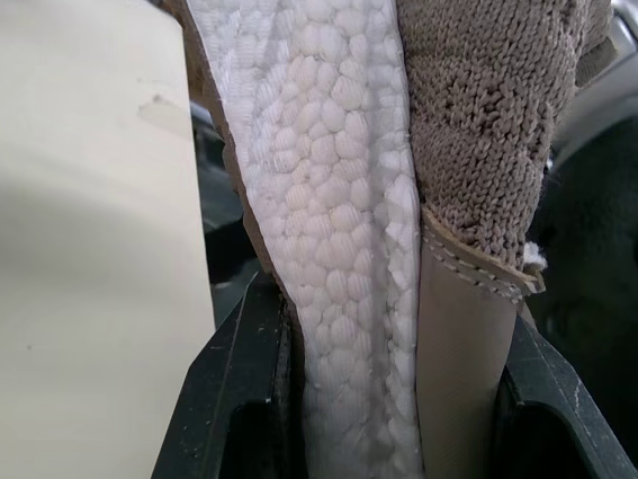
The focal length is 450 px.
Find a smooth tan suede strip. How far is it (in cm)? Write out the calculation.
Position in the image: (458, 367)
Endpoints: (416, 380), (497, 385)
Apparent span = sqrt((497 - 416)**2 + (385 - 380)**2) = 81 px
Physical span ~ 1.1 cm
Depth = focal length * physical span / apparent span = 450 * 1.1 / 81 = 6.1 cm
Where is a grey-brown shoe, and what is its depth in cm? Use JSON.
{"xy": [413, 254], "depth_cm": 5.9}
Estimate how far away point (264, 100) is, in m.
0.068
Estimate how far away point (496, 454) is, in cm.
6.1
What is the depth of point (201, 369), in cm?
6.1
